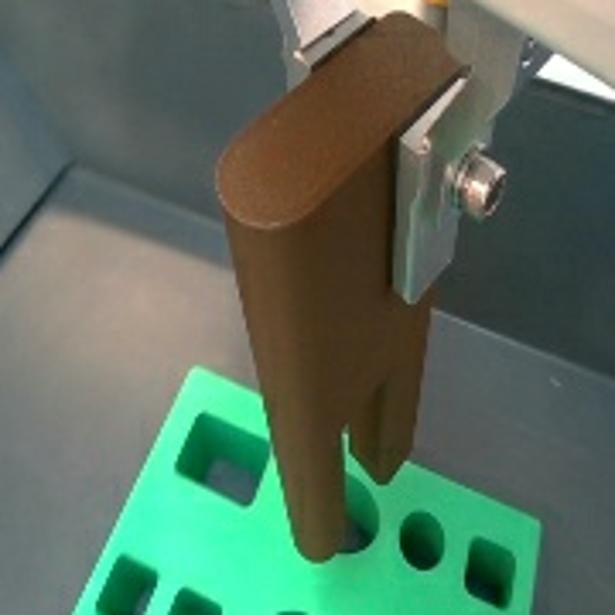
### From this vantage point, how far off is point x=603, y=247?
354 millimeters

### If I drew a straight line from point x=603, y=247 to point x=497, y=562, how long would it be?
179 millimeters

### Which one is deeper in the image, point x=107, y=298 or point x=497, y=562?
point x=107, y=298

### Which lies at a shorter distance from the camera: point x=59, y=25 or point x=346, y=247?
point x=346, y=247

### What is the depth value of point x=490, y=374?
403 millimeters

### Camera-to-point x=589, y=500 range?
352 millimeters

